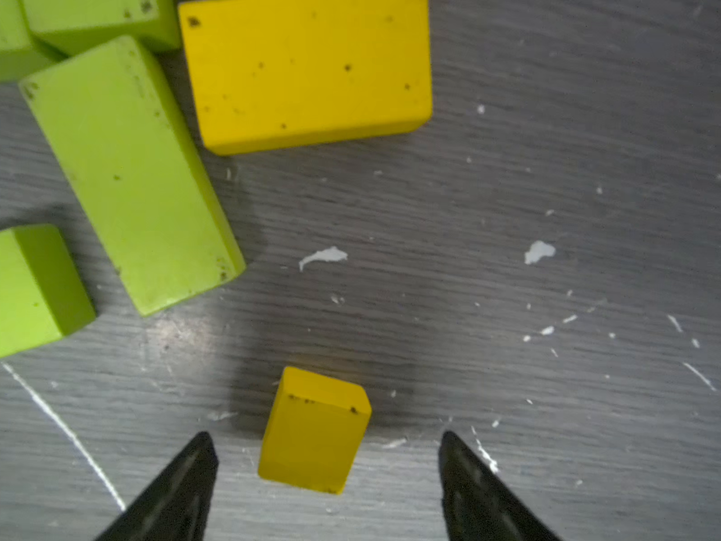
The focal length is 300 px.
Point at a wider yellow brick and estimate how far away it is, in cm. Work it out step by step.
Position in the image: (307, 75)
Opposite edges: (190, 80), (429, 58)
Size in the image = sqrt((429 - 190)^2 + (80 - 58)^2) = 240 px
Physical size ≈ 5.9 cm
Distance from the camera = focal length * physical size / size in the image = 300 * 5.9 / 240 = 7.4 cm
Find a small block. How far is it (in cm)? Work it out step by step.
Position in the image: (315, 430)
Opposite edges: (268, 420), (359, 446)
Size in the image = sqrt((359 - 268)^2 + (446 - 420)^2) = 95 px
Physical size ≈ 3.0 cm
Distance from the camera = focal length * physical size / size in the image = 300 * 3.0 / 95 = 9.5 cm
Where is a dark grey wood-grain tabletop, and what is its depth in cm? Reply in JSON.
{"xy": [570, 211], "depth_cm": 10.2}
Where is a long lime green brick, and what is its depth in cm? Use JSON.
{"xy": [130, 172], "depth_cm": 7.8}
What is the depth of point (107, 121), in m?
0.075
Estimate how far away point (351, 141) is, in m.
0.092
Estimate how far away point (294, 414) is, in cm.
9.3
